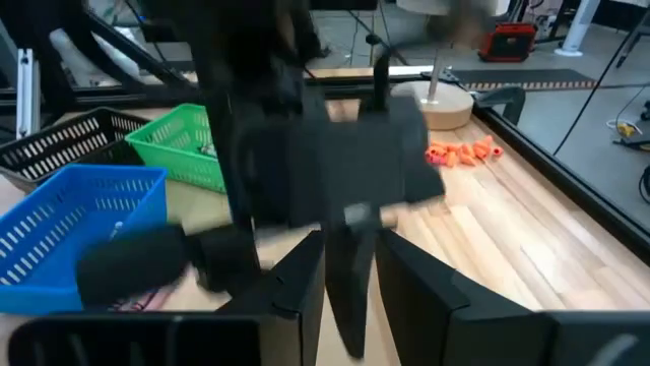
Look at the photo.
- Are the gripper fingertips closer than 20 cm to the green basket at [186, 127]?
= No
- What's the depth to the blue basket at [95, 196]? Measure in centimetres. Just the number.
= 36.0
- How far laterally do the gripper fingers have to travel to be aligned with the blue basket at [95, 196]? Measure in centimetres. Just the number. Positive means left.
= 26.2
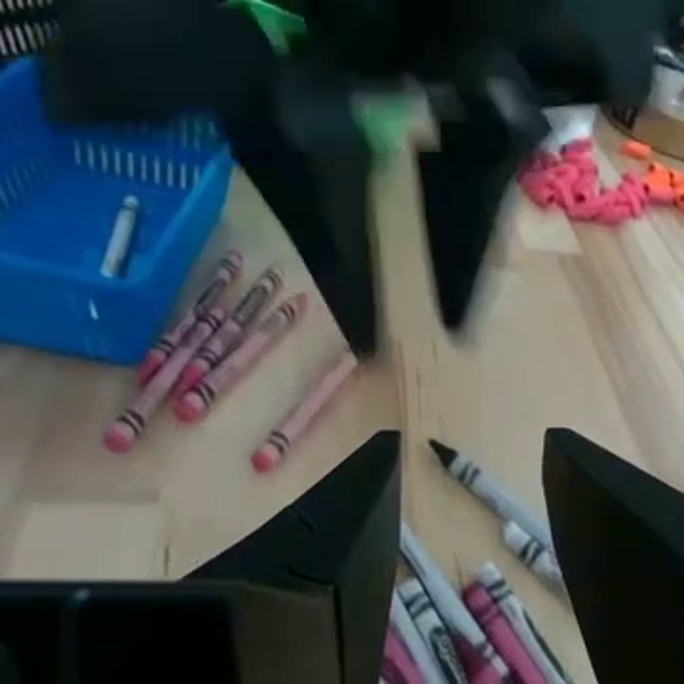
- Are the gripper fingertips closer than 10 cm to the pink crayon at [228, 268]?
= No
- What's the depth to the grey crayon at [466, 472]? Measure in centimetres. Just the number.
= 24.9
